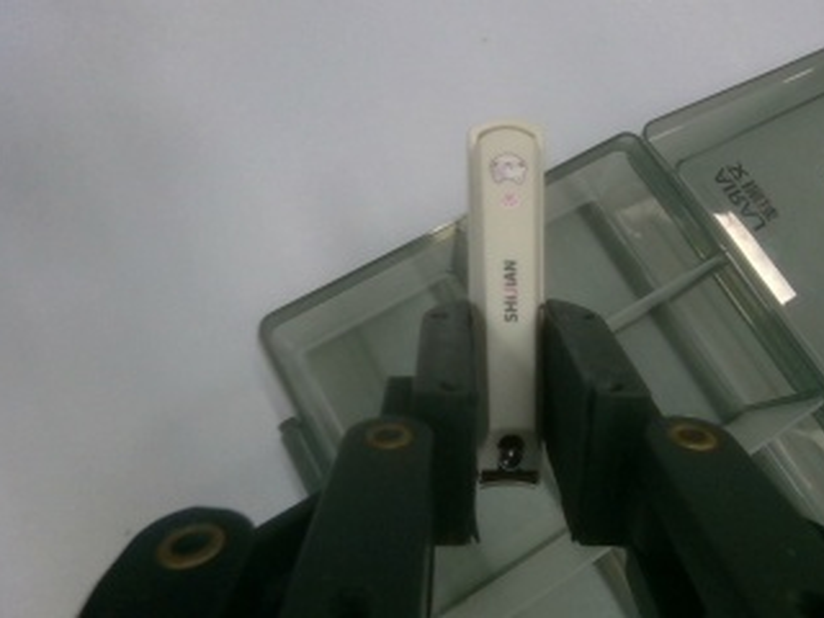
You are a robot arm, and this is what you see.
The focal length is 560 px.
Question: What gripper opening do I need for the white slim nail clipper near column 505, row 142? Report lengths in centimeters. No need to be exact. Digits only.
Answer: 1

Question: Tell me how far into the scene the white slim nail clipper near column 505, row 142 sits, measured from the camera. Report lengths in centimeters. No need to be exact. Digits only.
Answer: 9

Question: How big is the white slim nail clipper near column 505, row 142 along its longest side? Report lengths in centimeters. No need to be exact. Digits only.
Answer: 6

